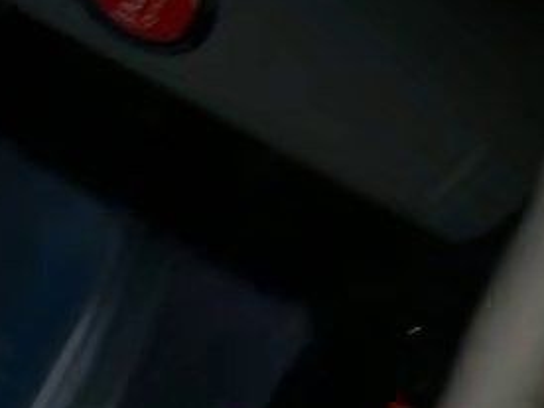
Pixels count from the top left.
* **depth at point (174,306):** 36.0 cm.
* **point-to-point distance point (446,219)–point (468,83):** 5.5 cm.
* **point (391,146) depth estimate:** 27.6 cm.
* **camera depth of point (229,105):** 27.4 cm.
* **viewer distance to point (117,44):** 26.7 cm.
